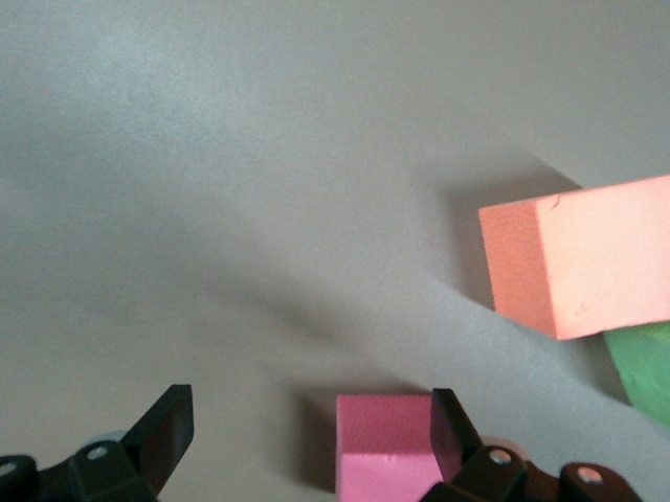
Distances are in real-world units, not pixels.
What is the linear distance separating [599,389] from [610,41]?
192mm

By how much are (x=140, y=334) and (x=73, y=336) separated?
0.118ft

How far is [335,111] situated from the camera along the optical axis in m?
0.215

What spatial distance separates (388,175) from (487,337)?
10.5 centimetres

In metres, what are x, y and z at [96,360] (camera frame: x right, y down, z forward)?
(-0.130, 0.057, 0.217)

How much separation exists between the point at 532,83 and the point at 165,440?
0.238 meters

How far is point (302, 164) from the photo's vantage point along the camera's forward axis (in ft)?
0.708

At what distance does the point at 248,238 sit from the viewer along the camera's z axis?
0.711ft

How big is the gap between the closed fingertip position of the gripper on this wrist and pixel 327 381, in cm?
5.8

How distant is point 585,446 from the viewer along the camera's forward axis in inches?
9.04

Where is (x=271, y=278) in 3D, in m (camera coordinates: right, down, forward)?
(-0.036, 0.013, 0.218)

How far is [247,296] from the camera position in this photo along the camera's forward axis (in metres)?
0.218

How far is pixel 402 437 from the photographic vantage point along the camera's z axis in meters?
0.179

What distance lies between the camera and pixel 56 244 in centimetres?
21.3

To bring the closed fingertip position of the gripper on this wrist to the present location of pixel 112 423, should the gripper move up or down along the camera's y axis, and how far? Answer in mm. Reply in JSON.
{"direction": "down", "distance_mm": 29}

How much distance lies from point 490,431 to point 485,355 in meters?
0.044

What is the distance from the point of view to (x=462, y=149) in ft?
0.716

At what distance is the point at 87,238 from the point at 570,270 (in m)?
0.233

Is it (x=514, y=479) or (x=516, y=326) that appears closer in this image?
(x=514, y=479)

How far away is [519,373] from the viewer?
226 mm

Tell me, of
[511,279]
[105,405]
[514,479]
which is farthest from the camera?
[105,405]

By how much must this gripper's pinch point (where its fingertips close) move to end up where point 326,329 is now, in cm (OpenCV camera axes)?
(0.4, -2.2, 5.7)

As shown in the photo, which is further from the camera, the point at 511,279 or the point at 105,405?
the point at 105,405

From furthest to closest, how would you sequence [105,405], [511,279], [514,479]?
[105,405] > [511,279] > [514,479]

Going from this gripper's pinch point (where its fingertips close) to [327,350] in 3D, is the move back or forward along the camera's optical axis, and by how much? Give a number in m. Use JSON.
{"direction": "forward", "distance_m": 0.057}

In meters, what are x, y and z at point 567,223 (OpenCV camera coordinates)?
(0.092, -0.013, 0.161)
